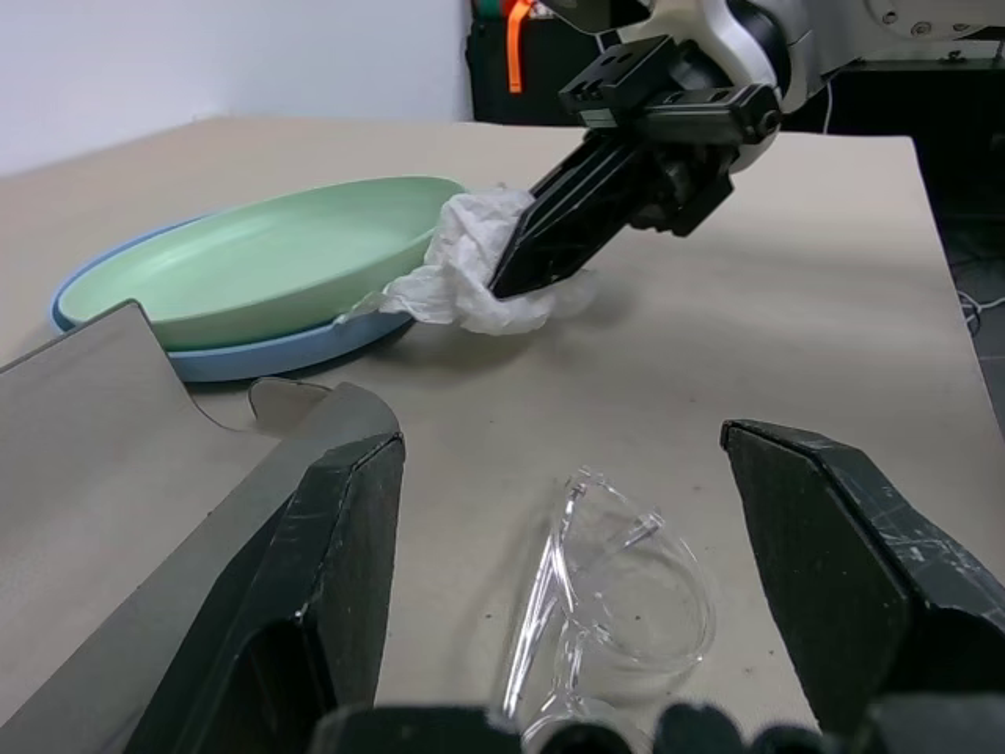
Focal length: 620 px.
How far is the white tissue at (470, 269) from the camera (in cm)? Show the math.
Real span ≈ 5.2 cm
Opposite edges: (465, 328), (477, 194)
Span in pixels = √((477 − 465)² + (328 − 194)²) = 135 px
Distance = focal length × real span ÷ span in pixels = 620 × 5.2 ÷ 135 = 23.9 cm
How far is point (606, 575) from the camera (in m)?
0.167
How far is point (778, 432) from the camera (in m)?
0.092
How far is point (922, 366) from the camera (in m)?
0.239
